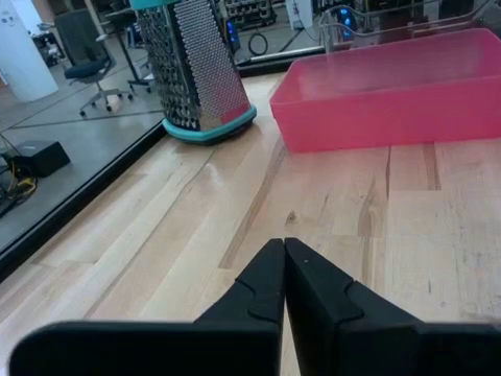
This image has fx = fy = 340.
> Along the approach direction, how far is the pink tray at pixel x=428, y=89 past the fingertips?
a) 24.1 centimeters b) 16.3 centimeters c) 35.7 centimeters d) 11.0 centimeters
a) 24.1 centimeters
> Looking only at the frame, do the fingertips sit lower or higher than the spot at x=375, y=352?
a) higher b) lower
a) higher
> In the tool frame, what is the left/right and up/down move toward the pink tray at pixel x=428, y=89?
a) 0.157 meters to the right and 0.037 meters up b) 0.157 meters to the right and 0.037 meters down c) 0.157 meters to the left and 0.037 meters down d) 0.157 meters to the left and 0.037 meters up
a) 0.157 meters to the right and 0.037 meters up
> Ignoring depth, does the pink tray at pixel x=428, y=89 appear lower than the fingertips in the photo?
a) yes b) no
b) no
